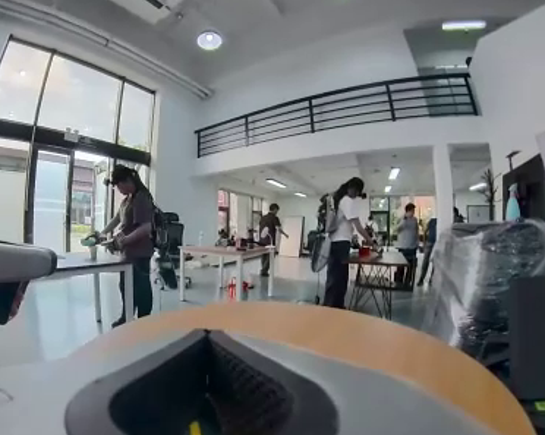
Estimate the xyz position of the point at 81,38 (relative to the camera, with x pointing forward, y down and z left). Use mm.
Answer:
(2428, -3490, 3302)

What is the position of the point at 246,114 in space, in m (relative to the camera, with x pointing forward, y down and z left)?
(4.763, -2.328, 0.500)

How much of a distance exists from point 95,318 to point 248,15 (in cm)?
615.2

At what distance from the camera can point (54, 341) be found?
1.12m

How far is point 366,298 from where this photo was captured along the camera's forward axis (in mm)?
3187

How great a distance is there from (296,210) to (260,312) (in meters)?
6.30

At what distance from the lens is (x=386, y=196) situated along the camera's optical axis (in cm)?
749.4

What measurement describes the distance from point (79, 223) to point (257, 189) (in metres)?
4.52

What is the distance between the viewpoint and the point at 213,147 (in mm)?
5202

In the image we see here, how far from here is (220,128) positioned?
16.797ft

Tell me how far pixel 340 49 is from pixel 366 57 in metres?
0.58

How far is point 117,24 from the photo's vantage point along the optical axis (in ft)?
9.43

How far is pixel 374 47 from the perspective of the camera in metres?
3.82

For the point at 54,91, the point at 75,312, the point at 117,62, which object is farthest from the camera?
the point at 117,62

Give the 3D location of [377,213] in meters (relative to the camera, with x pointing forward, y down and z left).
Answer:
(7.579, -0.146, -3.564)

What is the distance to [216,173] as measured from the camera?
5127 millimetres

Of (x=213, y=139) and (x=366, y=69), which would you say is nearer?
(x=366, y=69)

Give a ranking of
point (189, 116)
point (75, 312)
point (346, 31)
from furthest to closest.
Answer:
point (189, 116) → point (346, 31) → point (75, 312)

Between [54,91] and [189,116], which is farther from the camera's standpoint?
[189,116]

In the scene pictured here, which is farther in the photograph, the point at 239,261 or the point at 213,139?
the point at 213,139

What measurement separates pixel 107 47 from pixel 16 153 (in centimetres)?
268.0

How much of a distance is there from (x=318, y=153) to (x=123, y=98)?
13.804 ft

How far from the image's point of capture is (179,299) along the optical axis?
274.6 cm
